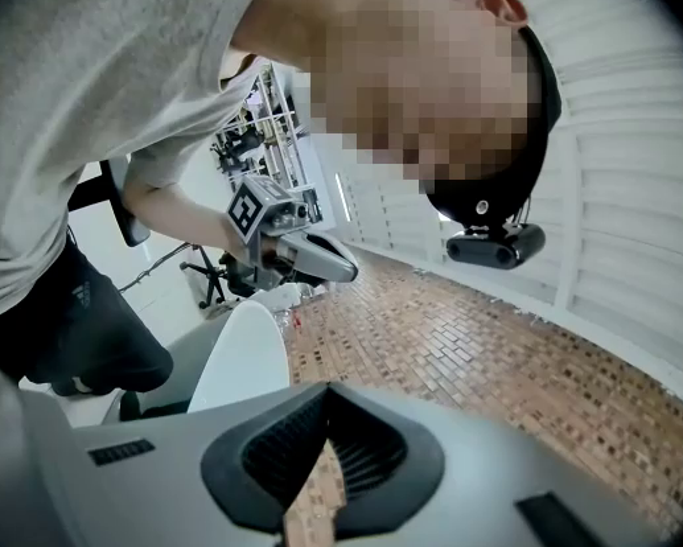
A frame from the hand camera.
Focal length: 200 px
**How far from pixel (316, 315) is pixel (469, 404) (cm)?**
153 cm

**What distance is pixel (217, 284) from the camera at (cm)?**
159 cm

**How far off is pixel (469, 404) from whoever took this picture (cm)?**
77 cm

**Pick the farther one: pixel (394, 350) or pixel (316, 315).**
pixel (316, 315)

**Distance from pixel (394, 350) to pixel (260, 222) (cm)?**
127 cm

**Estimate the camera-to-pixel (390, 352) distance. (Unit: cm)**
127 cm

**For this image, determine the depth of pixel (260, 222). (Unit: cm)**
24 cm

